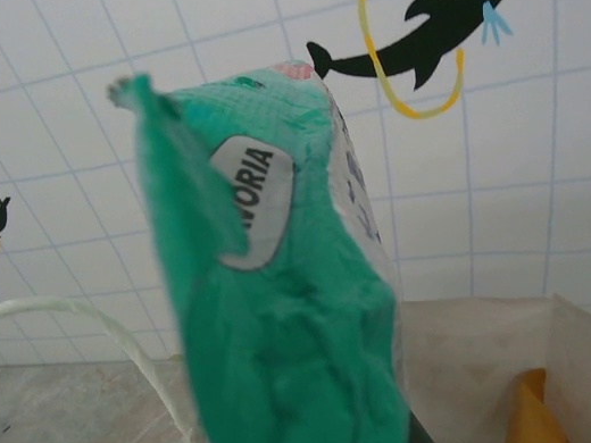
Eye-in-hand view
depth at pixel (x=294, y=255) (inches) = 3
pixel (x=491, y=98) distance to camera (inches) = 14
closest between pixel (x=32, y=411) and pixel (x=471, y=135) = pixel (x=471, y=135)
pixel (x=546, y=416) depth (from camera) (inches) = 8
pixel (x=562, y=358) camera distance (inches) = 8
dist pixel (x=562, y=358) to pixel (x=471, y=135) (inches) = 9
Distance (pixel (x=568, y=141), pixel (x=546, y=416)) (inches) = 10
camera depth of pixel (x=568, y=141) (inches) = 14
